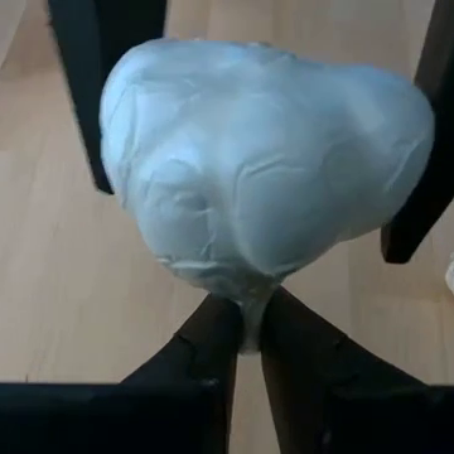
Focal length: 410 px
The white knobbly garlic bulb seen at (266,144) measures 44 millimetres across.
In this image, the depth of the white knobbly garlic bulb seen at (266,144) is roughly 54 millimetres.
